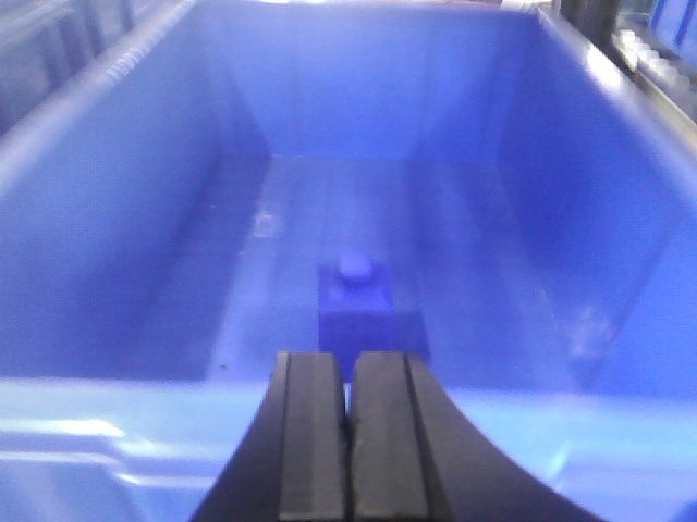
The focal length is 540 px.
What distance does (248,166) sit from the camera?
0.587m

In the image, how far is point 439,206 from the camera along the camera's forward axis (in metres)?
0.537

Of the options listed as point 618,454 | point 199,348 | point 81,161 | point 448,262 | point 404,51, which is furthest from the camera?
point 404,51

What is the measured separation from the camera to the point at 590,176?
0.367 meters

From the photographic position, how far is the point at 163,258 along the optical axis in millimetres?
438

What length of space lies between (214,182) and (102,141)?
0.216 metres

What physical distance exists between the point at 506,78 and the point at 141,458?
0.500 meters

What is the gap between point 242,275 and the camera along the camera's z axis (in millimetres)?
447

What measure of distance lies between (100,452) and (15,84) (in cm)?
41.0

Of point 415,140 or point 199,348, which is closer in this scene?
point 199,348

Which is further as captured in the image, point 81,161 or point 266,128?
point 266,128

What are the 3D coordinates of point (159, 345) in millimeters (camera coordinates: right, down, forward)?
(-135, 73, 385)

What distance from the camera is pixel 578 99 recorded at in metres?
0.394

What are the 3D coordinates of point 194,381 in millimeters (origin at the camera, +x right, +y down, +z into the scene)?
(-103, 92, 361)

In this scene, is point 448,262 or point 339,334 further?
point 448,262

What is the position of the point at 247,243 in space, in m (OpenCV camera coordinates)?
(-0.091, 0.000, 0.483)

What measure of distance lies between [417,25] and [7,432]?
0.485 m

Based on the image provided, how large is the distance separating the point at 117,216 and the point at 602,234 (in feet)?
1.038

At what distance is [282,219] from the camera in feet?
1.683

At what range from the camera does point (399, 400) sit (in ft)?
0.304

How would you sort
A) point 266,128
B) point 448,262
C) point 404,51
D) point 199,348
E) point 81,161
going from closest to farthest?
1. point 81,161
2. point 199,348
3. point 448,262
4. point 404,51
5. point 266,128

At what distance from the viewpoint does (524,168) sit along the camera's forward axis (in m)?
0.504

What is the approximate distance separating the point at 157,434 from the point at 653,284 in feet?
0.835
